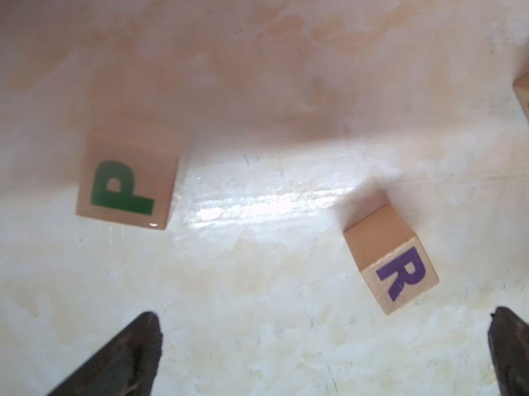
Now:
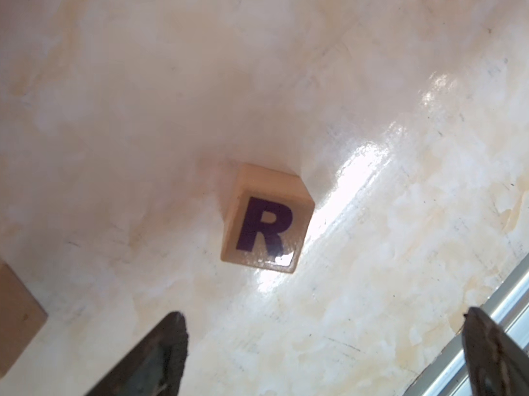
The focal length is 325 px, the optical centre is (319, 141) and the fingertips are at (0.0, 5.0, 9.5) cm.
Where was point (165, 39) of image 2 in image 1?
[421, 87]
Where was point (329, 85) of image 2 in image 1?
[476, 200]
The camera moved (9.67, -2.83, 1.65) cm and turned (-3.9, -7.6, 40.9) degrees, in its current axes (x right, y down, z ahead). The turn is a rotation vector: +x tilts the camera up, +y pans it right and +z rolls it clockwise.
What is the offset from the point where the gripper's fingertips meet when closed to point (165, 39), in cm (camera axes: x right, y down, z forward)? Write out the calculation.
Same point in image 1: (421, 87)
Lens distortion: small
With the camera's turn undone = (421, 87) rotated by (3.9, 7.6, -40.9) degrees = (396, -10)
Disparity in x = 396 − 165 = 231 px
Pixels from centre = 396 − 319 = 77 px
Depth = (focal length × move right − pixels from centre × move ahead) / disparity = (325 × 9.67 − 77 × 1.65) / 231 = (3142.75 − 127.05) / 231 = 3015.7 / 231 = 13.1 cm
Right of the camera ≈ -6.2 cm
Down from the camera ≈ -3.8 cm
Offset = (right, down, depth) − fingertips = (-6.2, -3.8, 13.1) − (0.0, 5.0, 9.5) = (-6.2, -8.8, 3.6) cm
If I closed now, would that point be between the fingertips? no
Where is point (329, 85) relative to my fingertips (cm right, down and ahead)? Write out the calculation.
Same point in image 1: (476, 200)
Lens distortion: small
With the camera's turn undone = (476, 200) rotated by (3.9, 7.6, -40.9) degrees = (523, 41)
Disparity in x = 523 − 329 = 194 px
Pixels from centre = 523 − 319 = 204 px
Depth = (focal length × move right − pixels from centre × move ahead) / disparity = (325 × 9.67 − 204 × 1.65) / 194 = (3142.75 − 336.6) / 194 = 2806.15 / 194 = 14.5 cm
Right of the camera ≈ 0.4 cm
Down from the camera ≈ -2.3 cm
Offset = (right, down, depth) − fingertips = (0.4, -2.3, 14.5) − (0.0, 5.0, 9.5) = (0.4, -7.3, 5.0) cm
If I closed now, would that point be between the fingertips? no
